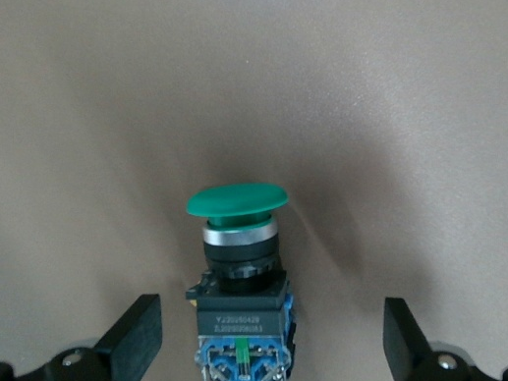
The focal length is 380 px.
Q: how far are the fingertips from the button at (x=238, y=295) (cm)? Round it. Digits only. 3
